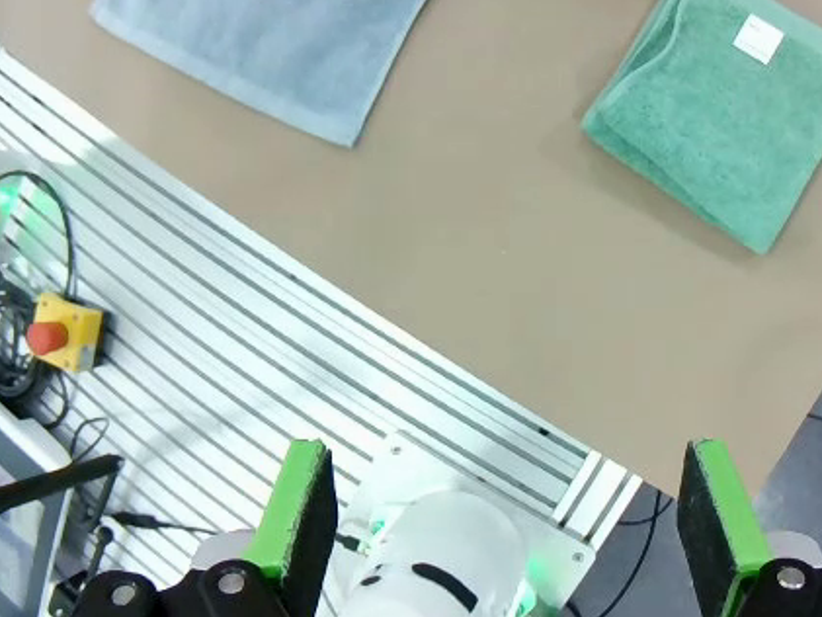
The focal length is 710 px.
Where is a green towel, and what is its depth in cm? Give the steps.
Pixel: (729, 129)
Edges: (635, 43), (819, 159)
Size in the image = sqrt((819 - 635)**2 + (159 - 43)**2) = 218 px
Actual size ~ 16.7 cm
Distance = focal length * actual size / size in the image = 710 * 16.7 / 218 = 54.4 cm
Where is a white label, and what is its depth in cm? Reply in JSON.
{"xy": [758, 40], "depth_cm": 51.1}
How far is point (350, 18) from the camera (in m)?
0.576
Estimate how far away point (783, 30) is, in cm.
50.8
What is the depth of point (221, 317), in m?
0.728
